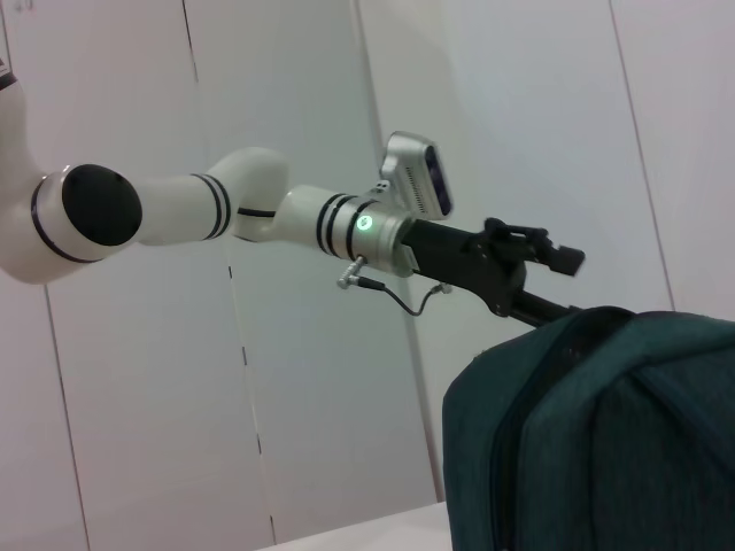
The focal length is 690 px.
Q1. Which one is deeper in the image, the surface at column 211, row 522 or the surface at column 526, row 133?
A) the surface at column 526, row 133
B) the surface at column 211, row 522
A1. B)

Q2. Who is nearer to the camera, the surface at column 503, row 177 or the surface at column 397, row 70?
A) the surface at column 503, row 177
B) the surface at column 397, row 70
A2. A)

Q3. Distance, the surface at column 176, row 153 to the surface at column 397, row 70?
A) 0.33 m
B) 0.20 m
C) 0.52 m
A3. C)

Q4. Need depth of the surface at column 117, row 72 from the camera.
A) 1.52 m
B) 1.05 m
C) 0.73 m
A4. A)

